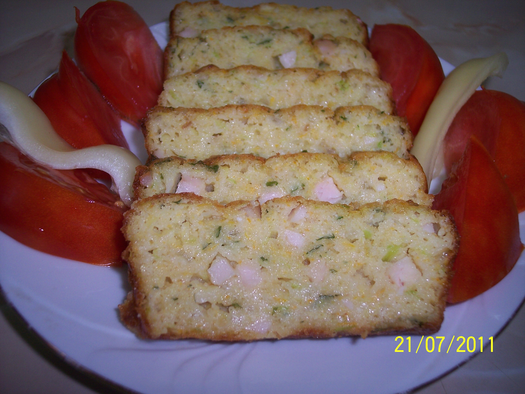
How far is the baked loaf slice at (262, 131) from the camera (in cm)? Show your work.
Edge pixels: (143, 133), (410, 131)
True size ≈ 11.8 cm
Apparent size = √((410 − 143)² + (133 − 131)²) = 267 px
Focal length ≈ 590 px
Distance from the camera = focal length × true size ÷ apparent size = 590 × 11.8 ÷ 267 = 26.1 cm
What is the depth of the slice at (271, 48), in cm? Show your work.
Edge pixels: (164, 52), (367, 50)
True size ≈ 10.7 cm
Apparent size = √((367 − 164)² + (52 − 50)²) = 203 px
Distance from the camera = focal length × true size ÷ apparent size = 590 × 10.7 ÷ 203 = 31.1 cm
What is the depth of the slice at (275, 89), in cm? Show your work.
Edge pixels: (163, 84), (391, 90)
True size ≈ 10.9 cm
Apparent size = √((391 − 163)² + (90 − 84)²) = 228 px
Distance from the camera = focal length × true size ÷ apparent size = 590 × 10.9 ÷ 228 = 28.2 cm
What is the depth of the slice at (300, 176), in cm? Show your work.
Edge pixels: (135, 176), (426, 179)
True size ≈ 11.8 cm
Apparent size = √((426 − 135)² + (179 − 176)²) = 291 px
Distance from the camera = focal length × true size ÷ apparent size = 590 × 11.8 ÷ 291 = 23.9 cm
